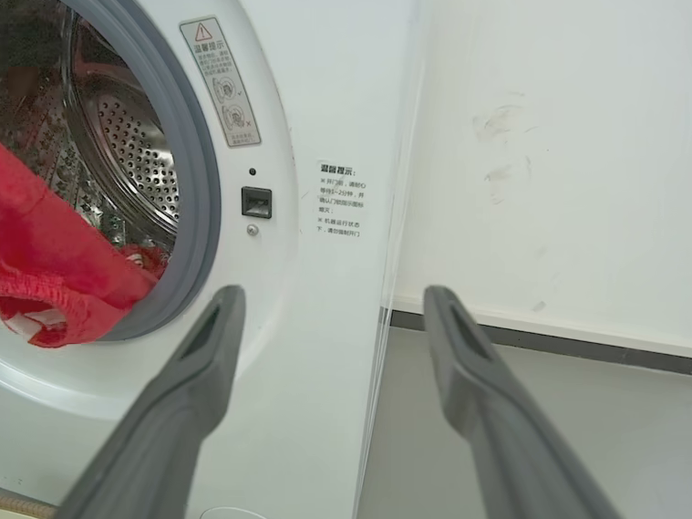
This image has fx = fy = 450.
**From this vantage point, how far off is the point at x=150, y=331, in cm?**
39.7 cm

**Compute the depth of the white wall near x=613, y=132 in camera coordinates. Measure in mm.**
782 mm

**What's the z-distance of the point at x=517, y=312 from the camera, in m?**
0.945 m

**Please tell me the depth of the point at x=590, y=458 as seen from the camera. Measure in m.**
0.703 m

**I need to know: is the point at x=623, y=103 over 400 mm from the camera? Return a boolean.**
true

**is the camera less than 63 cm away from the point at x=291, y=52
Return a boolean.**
true

